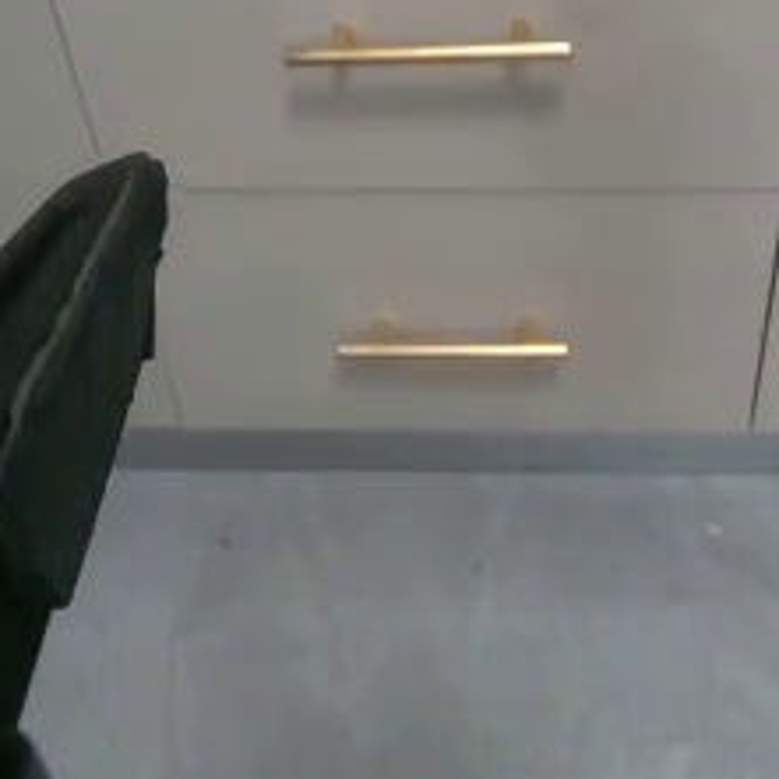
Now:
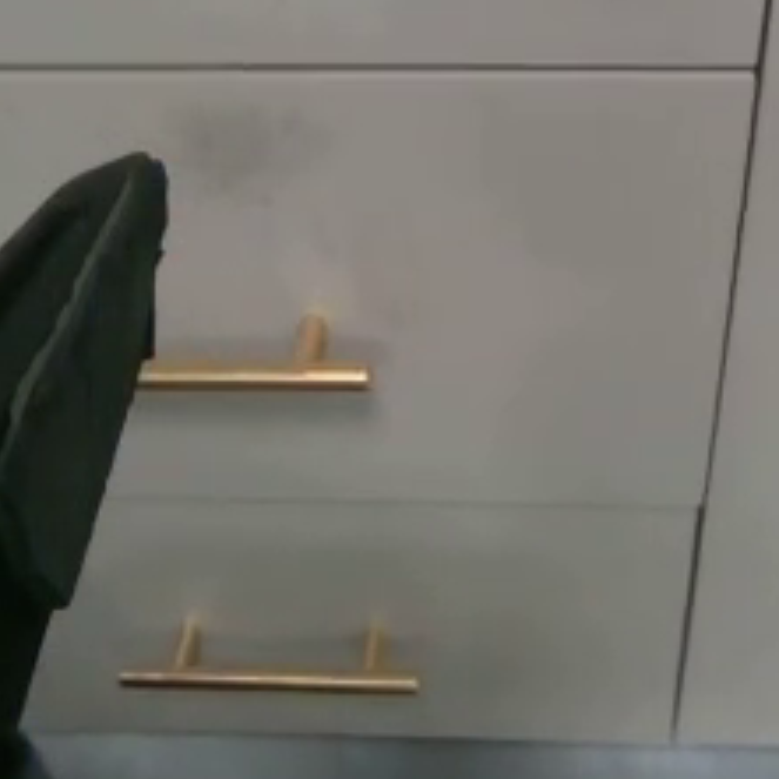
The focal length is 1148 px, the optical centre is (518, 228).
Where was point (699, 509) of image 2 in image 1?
[778, 196]
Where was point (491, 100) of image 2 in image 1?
out of view
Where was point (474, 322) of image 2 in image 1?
[630, 24]
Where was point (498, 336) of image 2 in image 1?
[646, 35]
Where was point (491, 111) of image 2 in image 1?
out of view
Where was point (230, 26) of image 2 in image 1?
out of view
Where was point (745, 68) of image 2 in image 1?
out of view
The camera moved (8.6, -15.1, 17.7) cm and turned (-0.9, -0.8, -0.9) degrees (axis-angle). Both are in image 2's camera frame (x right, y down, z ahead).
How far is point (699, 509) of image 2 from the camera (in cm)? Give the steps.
Match in image 1: (778, 196)
Lens distortion: small
Without the rotation = (778, 196) rotated by (0.9, 0.8, 0.9) degrees = (796, 182)
Parallax in y = 182 - 509 = -327 px
Pixels from centre = 182 - 228 = -46 px
Depth = (focal length × move down - pixels from centre × move ahead) / parallax = (1148 × (-15.1) - (-46) × 17.7) / (-327) = (-17334.8 - (-814.2)) / (-327) = -16520.6 / (-327) = 50.5 cm
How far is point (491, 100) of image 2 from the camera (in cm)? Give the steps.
Match in image 1: out of view, so can't triangulate
Depth by eye ≈ 35.7 cm
